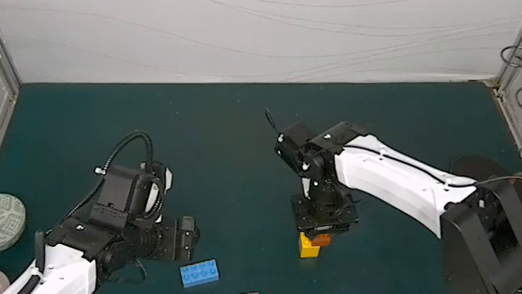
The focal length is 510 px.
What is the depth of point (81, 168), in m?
0.64
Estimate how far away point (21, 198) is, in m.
0.97
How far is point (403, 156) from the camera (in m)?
0.64
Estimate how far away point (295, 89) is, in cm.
124.1
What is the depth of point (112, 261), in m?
0.61
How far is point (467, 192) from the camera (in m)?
0.55
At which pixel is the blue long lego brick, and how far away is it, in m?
(194, 275), 0.916 m
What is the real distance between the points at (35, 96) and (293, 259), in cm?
72.1
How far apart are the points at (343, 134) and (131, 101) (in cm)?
64.1
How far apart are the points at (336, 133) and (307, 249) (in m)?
0.30
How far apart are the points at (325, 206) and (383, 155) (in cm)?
18.0
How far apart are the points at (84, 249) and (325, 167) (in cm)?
32.9
